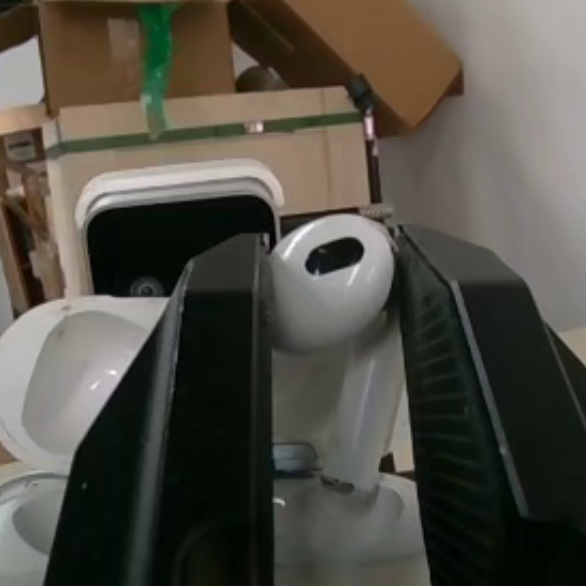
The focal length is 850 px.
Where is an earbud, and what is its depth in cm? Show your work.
Position in the image: (330, 283)
Endpoints: (331, 214), (331, 347)
Span in pixels = 347 - 214 = 133 px
Physical span ≈ 1.5 cm
Distance from the camera = focal length × physical span / span in pixels = 850 × 1.5 / 133 = 9.6 cm
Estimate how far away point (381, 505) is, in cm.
10.2
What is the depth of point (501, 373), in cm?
6.6
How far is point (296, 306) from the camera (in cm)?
9.3
